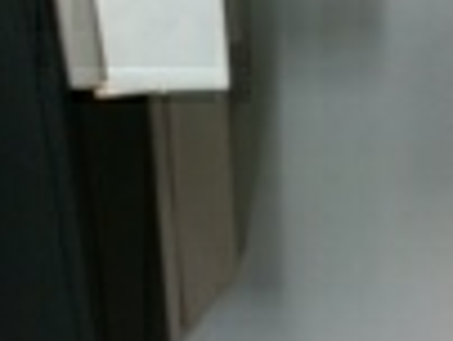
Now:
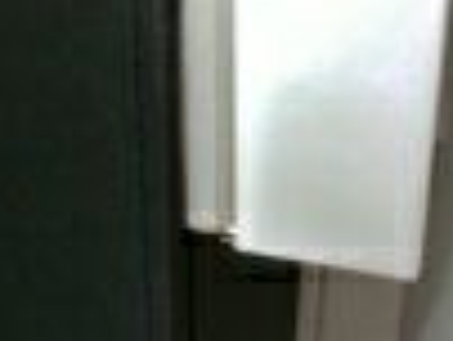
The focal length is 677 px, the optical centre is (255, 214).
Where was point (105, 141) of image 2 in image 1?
[0, 30]
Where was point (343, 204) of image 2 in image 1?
[175, 46]
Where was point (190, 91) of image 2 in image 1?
out of view
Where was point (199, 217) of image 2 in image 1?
[79, 77]
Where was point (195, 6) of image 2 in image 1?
out of view
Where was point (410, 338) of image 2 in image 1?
[243, 217]
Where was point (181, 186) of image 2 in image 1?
[63, 56]
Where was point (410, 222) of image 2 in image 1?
[218, 50]
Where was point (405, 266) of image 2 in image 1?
[220, 80]
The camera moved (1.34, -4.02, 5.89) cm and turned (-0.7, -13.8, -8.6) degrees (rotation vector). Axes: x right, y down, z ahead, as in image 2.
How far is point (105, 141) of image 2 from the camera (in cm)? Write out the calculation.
Match in image 1: (0, 30)
Lens distortion: too large to triangulate
Depth by eye ≈ 12.0 cm
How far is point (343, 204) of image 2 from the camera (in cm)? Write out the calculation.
Match in image 1: (175, 46)
Lens distortion: small
Corrected for the turn = (175, 46) rotated by (0.7, 13.8, 8.6) degrees = (365, 38)
Shift in y = 38 - 204 = -166 px
Pixels from centre = 38 - 214 = -176 px
Depth = (focal length · move down - pixels from centre · move ahead) / shift = (677 · (-4.02) - (-176) · 5.89) / (-166) = (-2721.54 - (-1036.64)) / (-166) = -1684.9 / (-166) = 10.2 cm
